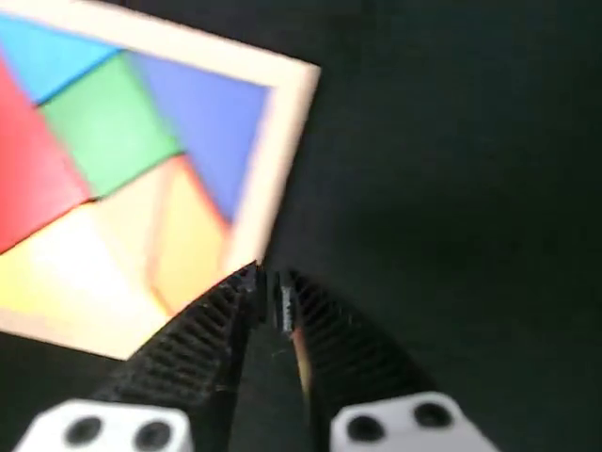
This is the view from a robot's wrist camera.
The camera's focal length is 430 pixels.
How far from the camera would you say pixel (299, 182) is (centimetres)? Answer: Roughly 15.2 centimetres.
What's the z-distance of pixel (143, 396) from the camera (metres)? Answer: Roughly 0.081 metres.
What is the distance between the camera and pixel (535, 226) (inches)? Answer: Roughly 6.0 inches.
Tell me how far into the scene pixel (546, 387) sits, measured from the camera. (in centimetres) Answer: Roughly 17.0 centimetres.
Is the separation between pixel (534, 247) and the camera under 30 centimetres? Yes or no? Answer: Yes.
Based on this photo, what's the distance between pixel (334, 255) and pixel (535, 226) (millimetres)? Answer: Roughly 72 millimetres.
